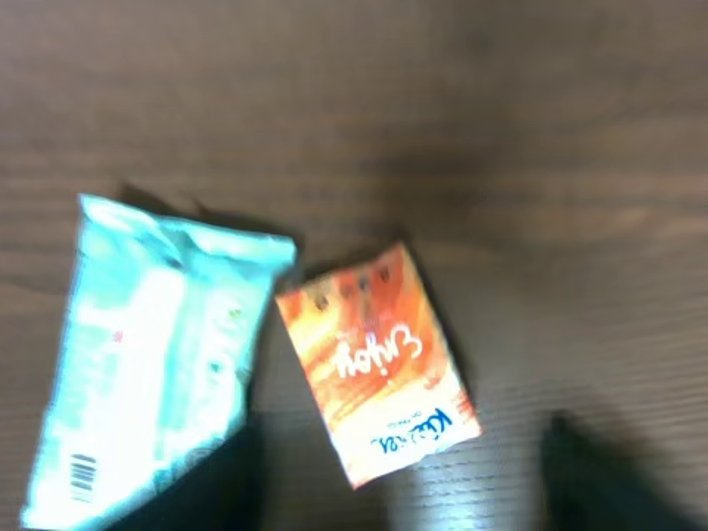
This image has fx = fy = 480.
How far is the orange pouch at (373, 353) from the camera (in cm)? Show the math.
Actual size ≈ 7.3 cm
Endpoints: (338, 270), (418, 460)
Size in pixels = sqrt((418 - 338)^2 + (460 - 270)^2) = 206 px
Distance from the camera = focal length * actual size / size in pixels = 480 * 7.3 / 206 = 17.0 cm
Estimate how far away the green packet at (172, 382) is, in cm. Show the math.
Actual size ≈ 7.2 cm
Endpoints: (59, 361), (243, 396)
Size in pixels = sqrt((243 - 59)^2 + (396 - 361)^2) = 187 px
Distance from the camera = focal length * actual size / size in pixels = 480 * 7.2 / 187 = 18.5 cm
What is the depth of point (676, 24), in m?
0.206
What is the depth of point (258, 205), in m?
0.207
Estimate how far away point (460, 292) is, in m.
0.200
